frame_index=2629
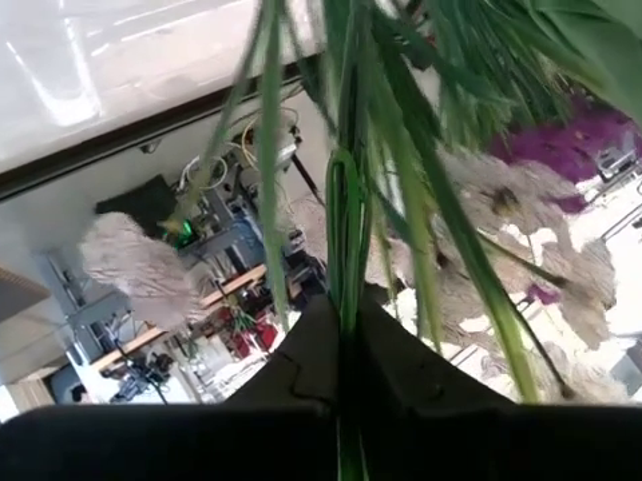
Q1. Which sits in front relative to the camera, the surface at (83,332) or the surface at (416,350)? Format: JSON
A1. {"answer": "surface at (416,350)"}

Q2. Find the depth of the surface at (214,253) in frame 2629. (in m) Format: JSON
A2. {"answer_m": 3.13}

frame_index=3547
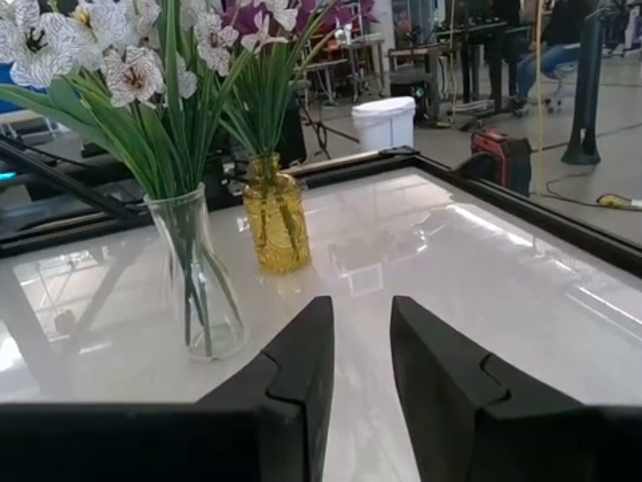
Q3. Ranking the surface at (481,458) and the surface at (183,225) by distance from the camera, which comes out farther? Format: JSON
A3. {"answer": "surface at (183,225)"}

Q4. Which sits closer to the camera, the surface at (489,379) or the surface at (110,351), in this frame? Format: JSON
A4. {"answer": "surface at (489,379)"}

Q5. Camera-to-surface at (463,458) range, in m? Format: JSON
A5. {"answer_m": 0.07}

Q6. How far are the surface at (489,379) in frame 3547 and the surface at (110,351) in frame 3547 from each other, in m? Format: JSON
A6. {"answer_m": 0.38}

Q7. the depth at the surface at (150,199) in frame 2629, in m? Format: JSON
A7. {"answer_m": 2.75}

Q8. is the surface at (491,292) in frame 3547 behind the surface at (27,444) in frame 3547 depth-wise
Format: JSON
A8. {"answer": true}

